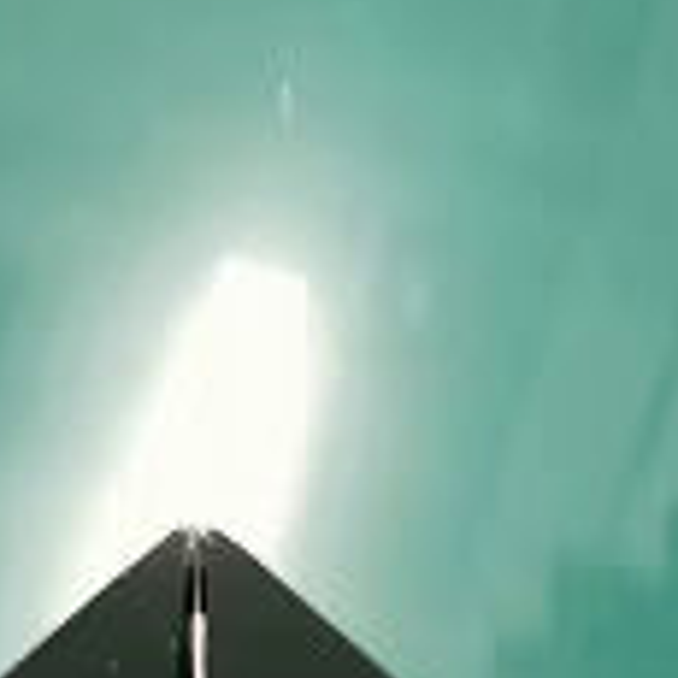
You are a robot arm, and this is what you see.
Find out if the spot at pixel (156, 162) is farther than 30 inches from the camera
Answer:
No
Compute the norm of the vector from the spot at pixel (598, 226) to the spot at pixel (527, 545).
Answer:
3.3 inches
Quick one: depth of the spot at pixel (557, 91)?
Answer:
14.4 inches
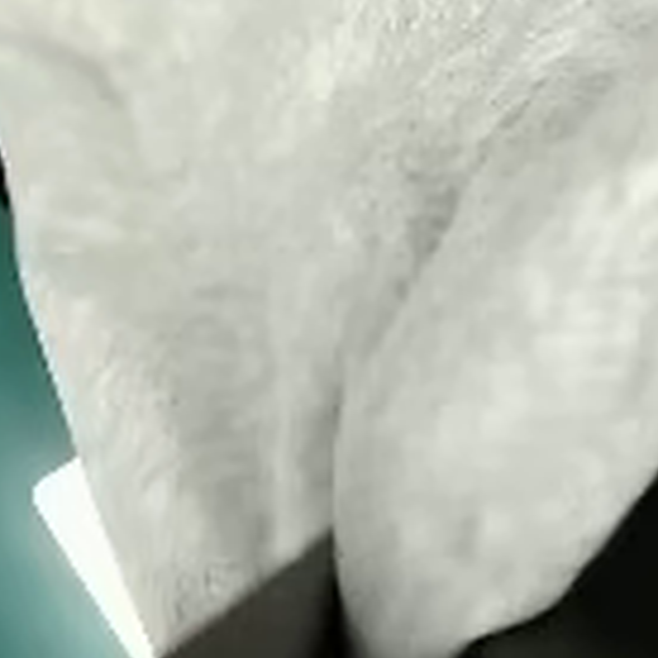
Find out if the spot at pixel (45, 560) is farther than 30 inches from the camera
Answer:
No
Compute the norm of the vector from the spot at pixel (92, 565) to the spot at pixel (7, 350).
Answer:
3.0 inches
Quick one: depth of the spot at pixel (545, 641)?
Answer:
4.9 inches
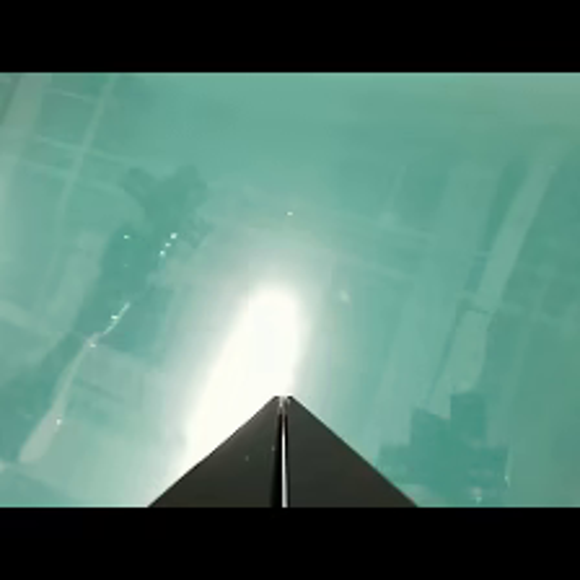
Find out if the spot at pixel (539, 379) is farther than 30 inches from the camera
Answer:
No
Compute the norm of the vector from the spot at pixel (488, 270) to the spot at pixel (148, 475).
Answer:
9.7 inches
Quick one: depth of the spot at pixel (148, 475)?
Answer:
15.1 inches
